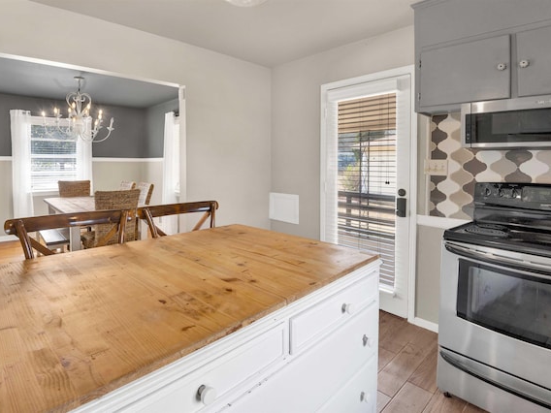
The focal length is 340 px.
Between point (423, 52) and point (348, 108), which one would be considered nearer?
point (423, 52)

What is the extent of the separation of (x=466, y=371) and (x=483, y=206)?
3.51 ft

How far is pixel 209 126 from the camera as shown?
3382mm

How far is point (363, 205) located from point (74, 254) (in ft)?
7.91

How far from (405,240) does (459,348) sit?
3.49 feet

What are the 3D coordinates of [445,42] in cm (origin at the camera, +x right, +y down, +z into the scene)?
(107, -104, 219)

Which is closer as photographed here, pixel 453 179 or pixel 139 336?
pixel 139 336

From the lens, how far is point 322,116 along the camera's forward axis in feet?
11.1

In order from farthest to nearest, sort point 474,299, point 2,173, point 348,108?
1. point 2,173
2. point 348,108
3. point 474,299

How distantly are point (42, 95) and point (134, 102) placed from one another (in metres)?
1.52

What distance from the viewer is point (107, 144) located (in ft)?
22.7

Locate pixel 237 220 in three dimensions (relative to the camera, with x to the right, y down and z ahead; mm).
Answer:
(-419, 153, 3720)

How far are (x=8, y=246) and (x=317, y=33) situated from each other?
5604mm

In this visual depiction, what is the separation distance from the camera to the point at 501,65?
1.97m

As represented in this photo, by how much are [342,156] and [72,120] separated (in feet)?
14.0

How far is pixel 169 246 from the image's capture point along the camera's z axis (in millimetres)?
1592

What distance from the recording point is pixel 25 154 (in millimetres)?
5904

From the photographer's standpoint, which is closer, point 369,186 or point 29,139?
point 369,186

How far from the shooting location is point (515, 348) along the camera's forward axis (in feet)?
5.68

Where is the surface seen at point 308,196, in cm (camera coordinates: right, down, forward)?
(35, -11, 362)

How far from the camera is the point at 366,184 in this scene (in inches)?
123

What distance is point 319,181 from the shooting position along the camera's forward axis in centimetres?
349

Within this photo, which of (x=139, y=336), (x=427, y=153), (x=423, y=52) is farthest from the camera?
(x=427, y=153)
